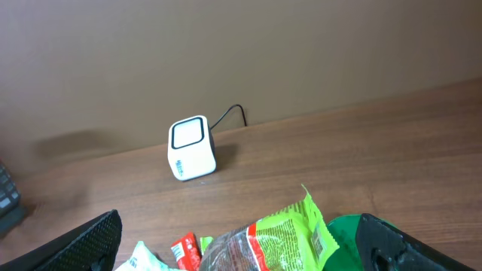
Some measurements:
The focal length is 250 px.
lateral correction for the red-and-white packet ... Left.
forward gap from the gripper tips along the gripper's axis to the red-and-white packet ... 16.4 centimeters.
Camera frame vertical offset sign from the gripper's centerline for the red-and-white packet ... Down.
